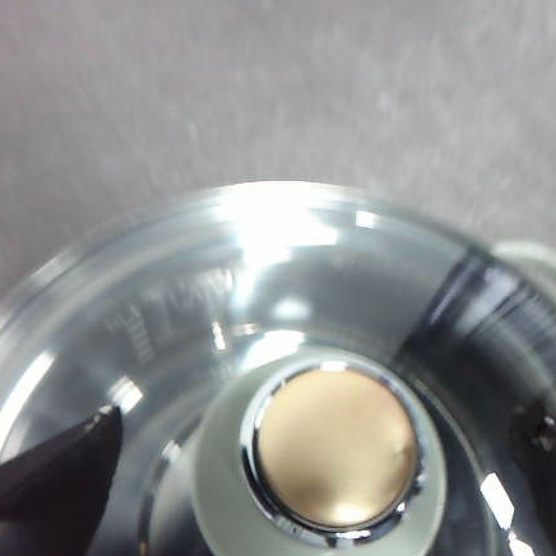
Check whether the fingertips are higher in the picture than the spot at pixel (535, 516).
yes
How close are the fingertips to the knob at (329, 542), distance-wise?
about 2.9 cm
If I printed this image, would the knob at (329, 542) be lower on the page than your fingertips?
yes
